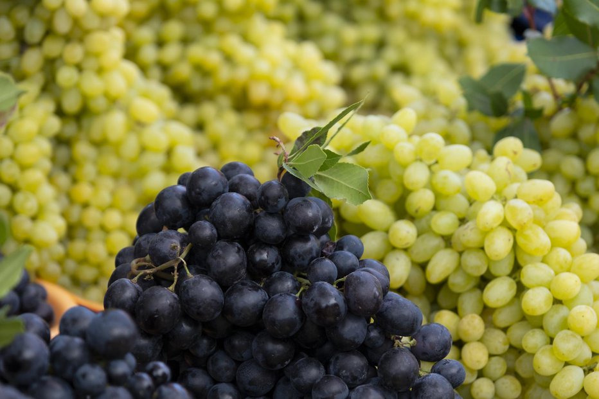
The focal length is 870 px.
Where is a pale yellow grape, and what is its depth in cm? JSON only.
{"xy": [376, 214], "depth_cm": 51.2}
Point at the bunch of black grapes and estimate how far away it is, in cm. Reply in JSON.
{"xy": [268, 299], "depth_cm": 41.1}
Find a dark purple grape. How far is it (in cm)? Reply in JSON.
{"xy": [157, 310], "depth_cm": 39.4}
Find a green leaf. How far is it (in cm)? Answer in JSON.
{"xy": [344, 182], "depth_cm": 44.0}
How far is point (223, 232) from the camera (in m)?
0.41
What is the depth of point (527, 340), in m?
0.47
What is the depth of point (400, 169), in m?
0.53
